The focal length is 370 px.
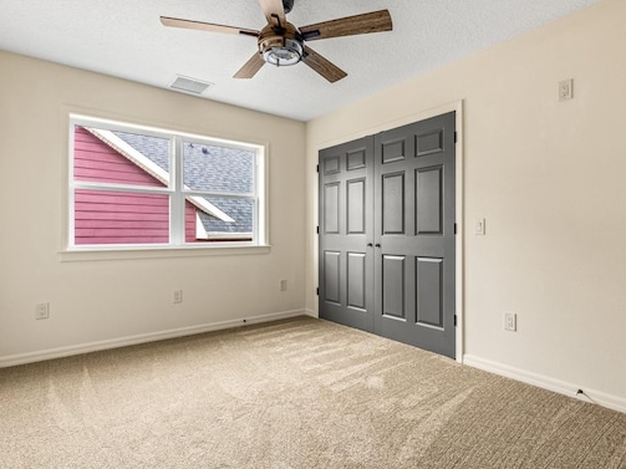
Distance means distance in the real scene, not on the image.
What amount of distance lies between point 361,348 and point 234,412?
1434 millimetres

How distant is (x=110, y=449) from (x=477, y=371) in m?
2.40

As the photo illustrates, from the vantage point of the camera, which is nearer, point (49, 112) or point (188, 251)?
point (49, 112)

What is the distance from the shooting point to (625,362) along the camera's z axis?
6.97 feet

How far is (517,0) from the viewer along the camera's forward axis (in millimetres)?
2224

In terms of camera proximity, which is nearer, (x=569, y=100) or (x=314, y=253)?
(x=569, y=100)

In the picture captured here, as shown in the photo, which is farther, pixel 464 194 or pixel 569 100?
pixel 464 194

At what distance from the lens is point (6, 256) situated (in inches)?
117

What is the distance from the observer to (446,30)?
2.55 m

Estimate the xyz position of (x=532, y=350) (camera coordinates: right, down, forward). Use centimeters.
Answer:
(152, 80, 254)

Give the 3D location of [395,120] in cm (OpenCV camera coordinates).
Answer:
(77, -108, 350)

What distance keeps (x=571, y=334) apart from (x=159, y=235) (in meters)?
3.55

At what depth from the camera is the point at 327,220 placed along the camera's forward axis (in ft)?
14.2

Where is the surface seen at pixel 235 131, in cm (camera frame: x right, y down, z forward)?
(-85, -114, 416)

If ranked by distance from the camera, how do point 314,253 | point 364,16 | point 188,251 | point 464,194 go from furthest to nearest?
point 314,253, point 188,251, point 464,194, point 364,16

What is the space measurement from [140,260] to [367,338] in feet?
7.51

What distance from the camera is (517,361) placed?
2.63m

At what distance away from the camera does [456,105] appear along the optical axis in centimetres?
300

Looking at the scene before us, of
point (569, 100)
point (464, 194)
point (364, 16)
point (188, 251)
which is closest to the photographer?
point (364, 16)

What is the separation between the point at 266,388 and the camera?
2506mm

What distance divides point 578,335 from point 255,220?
3259 mm

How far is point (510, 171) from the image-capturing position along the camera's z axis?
8.73ft

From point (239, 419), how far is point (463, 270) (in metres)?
1.97
